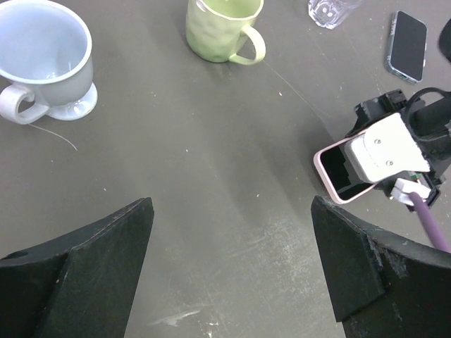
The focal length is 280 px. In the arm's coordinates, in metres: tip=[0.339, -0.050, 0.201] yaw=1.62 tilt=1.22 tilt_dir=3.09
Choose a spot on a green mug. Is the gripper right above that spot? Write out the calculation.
Green mug: pixel (220, 24)
Spot straight below the gripper: (193, 237)
Error right in the image: about 0.011 m
Error up in the image: about 0.233 m
Image right, in the arm's axes = (cos(yaw), sin(yaw)) = (cos(1.62), sin(1.62)) = (-0.049, 0.999)
Image up, in the arm's axes = (-sin(yaw), cos(yaw)) = (-0.999, -0.049)
Move = error right * image right + error up * image up = 0.011 * (-0.049, 0.999) + 0.233 * (-0.999, -0.049) = (-0.233, 0.000) m
New position = tip + move = (0.339, -0.050) + (-0.233, 0.000) = (0.106, -0.050) m
Length of the move = sqrt((-0.233)^2 + 0.000^2) = 0.233 m
Lined up (within 0.02 m)? 0.233 >= 0.02, so no
